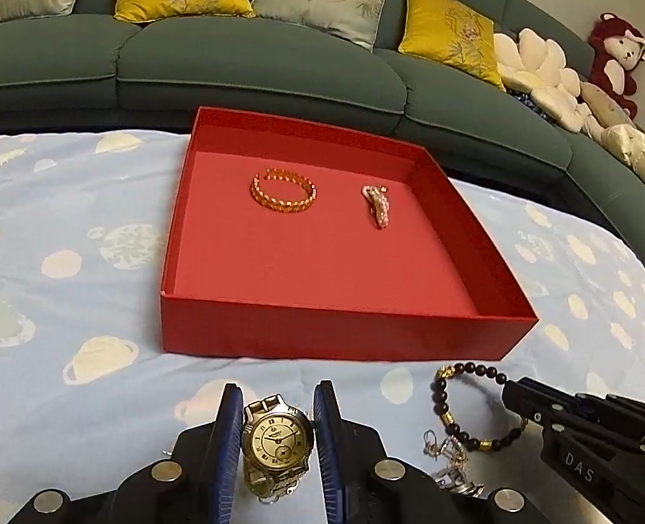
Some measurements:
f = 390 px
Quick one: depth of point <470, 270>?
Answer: Its depth is about 0.316 metres.
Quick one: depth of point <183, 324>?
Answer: Its depth is about 0.182 metres.
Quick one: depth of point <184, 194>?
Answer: Its depth is about 0.268 metres.
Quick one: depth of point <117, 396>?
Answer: Its depth is about 0.172 metres.
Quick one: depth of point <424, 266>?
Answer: Its depth is about 0.326 metres.
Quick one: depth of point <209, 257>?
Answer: Its depth is about 0.262 metres.
